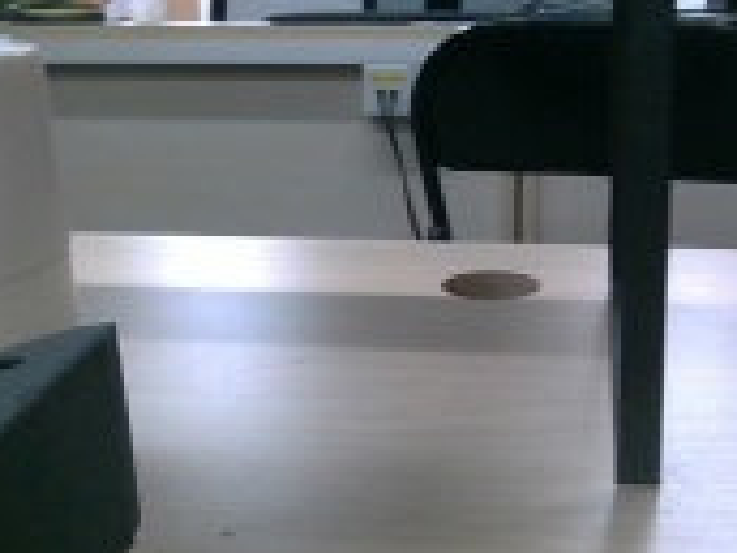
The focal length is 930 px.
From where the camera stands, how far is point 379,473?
31.8 centimetres

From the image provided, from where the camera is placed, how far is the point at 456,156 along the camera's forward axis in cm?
104.6

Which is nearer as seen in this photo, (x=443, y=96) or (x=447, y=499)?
(x=447, y=499)

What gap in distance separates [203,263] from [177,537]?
318 mm

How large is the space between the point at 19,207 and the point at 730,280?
0.43m

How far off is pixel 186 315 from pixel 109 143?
131.3 cm

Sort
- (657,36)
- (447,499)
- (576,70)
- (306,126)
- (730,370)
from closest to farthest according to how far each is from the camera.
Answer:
(657,36), (447,499), (730,370), (576,70), (306,126)

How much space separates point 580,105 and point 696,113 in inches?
4.76

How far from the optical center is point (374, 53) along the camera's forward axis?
1.58 meters

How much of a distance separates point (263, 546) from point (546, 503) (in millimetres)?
88

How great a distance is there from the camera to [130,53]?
1.68 m

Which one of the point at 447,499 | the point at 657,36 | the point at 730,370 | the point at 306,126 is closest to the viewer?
the point at 657,36

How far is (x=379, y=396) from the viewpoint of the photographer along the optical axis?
1.256 ft

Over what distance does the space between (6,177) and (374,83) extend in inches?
57.40

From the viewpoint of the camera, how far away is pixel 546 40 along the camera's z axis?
948mm

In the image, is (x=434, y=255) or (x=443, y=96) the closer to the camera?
(x=434, y=255)

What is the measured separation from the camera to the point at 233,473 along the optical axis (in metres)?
0.33

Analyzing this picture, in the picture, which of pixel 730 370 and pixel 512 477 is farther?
pixel 730 370

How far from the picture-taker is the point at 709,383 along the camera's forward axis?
0.38 m

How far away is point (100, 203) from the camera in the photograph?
1.77 metres

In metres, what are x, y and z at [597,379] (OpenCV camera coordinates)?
(0.098, 0.044, 0.386)

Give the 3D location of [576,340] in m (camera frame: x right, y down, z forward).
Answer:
(0.099, 0.030, 0.433)

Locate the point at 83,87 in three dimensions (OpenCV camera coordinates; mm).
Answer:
(-491, -330, 1720)
